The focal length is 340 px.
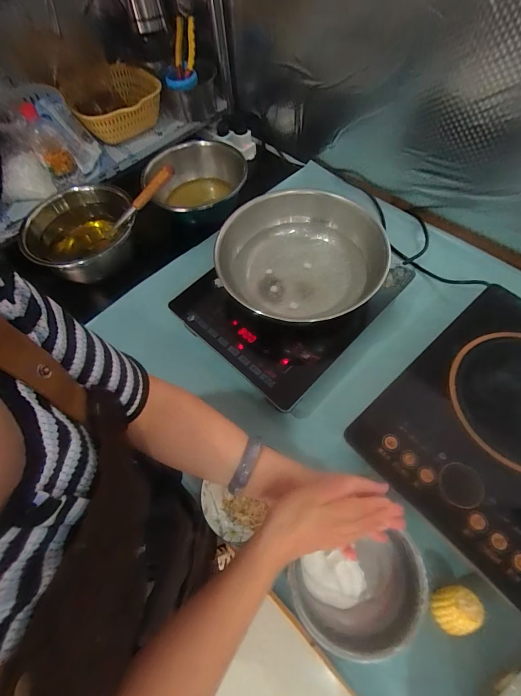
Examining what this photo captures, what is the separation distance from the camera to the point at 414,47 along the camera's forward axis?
66.2 cm

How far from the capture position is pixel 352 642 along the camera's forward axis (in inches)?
17.43

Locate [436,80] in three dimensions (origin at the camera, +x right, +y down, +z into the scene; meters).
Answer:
(0.335, -0.509, 0.650)

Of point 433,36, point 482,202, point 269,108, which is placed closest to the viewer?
point 433,36

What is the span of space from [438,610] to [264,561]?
12.05 inches

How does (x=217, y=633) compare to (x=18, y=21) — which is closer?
(x=217, y=633)

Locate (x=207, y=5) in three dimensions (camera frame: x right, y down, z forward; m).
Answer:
(-0.133, -0.867, 0.865)

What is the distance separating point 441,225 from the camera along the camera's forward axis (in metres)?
0.820

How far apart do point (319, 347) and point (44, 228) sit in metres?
0.693

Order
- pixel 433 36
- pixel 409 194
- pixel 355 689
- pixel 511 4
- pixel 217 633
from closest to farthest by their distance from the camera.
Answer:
pixel 217 633 < pixel 355 689 < pixel 511 4 < pixel 433 36 < pixel 409 194

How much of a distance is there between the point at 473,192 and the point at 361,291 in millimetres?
354

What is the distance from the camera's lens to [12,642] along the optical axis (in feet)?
0.611

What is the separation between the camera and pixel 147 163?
900mm

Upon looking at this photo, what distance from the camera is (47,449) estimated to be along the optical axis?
0.704 feet

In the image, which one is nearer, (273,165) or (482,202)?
(482,202)

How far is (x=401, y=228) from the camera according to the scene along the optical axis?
842 mm

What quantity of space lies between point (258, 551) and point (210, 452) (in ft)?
0.363

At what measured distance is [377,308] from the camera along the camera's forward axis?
67.8 centimetres

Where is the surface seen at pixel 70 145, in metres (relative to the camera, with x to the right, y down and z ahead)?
(-0.455, -0.484, 0.816)

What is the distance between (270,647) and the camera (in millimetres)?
1073

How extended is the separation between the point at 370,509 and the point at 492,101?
715 millimetres

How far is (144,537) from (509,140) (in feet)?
2.824
